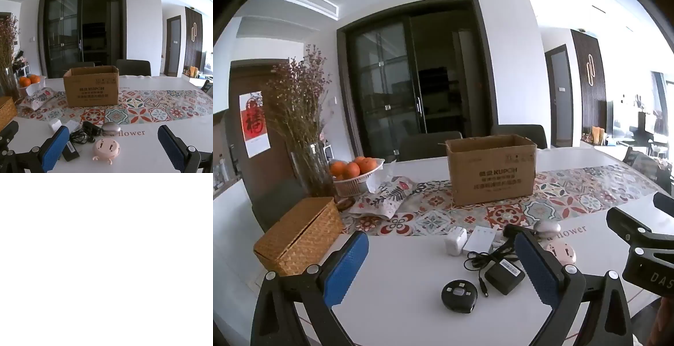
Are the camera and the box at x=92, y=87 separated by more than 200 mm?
Yes
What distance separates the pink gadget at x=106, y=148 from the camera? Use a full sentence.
From the viewpoint of this photo, the pink gadget at x=106, y=148 is 234 mm away.
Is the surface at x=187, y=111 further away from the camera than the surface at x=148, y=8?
No
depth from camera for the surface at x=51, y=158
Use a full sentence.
The surface at x=51, y=158 appears at a camera distance of 62 mm.
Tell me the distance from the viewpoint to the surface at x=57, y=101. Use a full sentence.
The distance from the camera to the surface at x=57, y=101 is 538 mm.
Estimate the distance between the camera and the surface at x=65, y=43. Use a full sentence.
The surface at x=65, y=43 is at a depth of 1687 mm.
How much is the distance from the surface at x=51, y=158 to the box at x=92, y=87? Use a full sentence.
The Euclidean distance from the surface at x=51, y=158 to the box at x=92, y=87 measures 372 mm.
